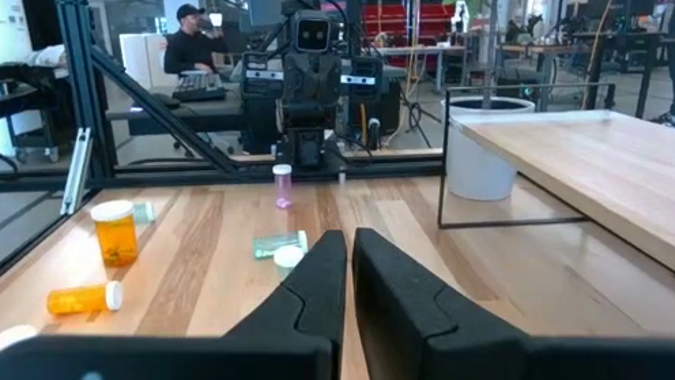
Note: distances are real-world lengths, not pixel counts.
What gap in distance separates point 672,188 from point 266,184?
1.868 feet

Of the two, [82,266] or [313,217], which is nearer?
[82,266]

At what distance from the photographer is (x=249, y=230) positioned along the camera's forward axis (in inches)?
22.93

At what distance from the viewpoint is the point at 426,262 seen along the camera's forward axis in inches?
20.01

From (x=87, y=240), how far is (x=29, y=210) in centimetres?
22.4

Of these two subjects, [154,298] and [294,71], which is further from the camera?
[294,71]

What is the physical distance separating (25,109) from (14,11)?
3.883 meters

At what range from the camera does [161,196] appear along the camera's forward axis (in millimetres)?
703

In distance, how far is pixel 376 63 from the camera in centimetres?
58.8

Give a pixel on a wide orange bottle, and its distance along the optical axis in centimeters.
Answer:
(114, 232), 47.8 centimeters

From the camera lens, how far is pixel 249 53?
550 millimetres

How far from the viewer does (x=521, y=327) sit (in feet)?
1.321

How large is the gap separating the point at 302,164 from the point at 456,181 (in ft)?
0.839

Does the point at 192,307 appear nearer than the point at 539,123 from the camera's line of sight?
Yes

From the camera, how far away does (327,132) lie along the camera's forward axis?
844mm

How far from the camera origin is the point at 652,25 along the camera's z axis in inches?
158.19

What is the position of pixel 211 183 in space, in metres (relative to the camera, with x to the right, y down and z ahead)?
(-0.223, -0.012, 0.760)

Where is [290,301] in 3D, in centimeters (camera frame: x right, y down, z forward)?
(-0.7, 1.7, 6.8)
